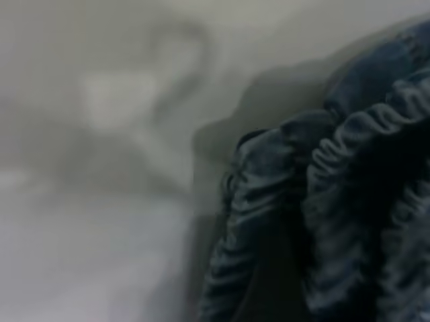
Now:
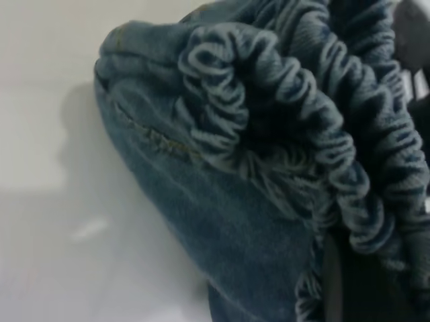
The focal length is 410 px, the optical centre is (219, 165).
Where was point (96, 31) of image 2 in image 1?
out of view
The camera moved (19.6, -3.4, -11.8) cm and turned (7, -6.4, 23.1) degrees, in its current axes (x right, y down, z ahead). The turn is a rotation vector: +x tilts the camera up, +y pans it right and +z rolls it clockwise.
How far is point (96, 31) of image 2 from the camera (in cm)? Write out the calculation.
Same point in image 1: out of view, so can't triangulate
Depth ≈ 33.1 cm
